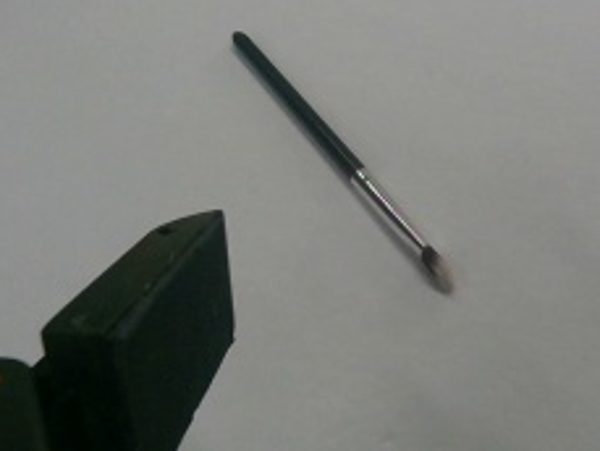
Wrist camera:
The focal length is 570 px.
Operator: Okay, the brush located at (339,158) versus the spot at (263,431): which one's closer to the camera?
Robot: The spot at (263,431)
Operator: Which is more close to camera, the spot at (163,352) or the spot at (459,234)?
Robot: The spot at (163,352)
Operator: am i right that the spot at (457,9) is further from camera than the spot at (577,305)
Robot: Yep
Operator: The spot at (336,239) or the spot at (572,376), which one's closer?
Robot: The spot at (572,376)
Operator: Find the distance between the spot at (336,239) and the spot at (457,9). Answer in cm.
Robot: 13.6 centimeters
Operator: Not the pixel distance, the real one: how far is the brush located at (339,158) from the spot at (263,431) (cm)?
Robot: 9.8 centimeters
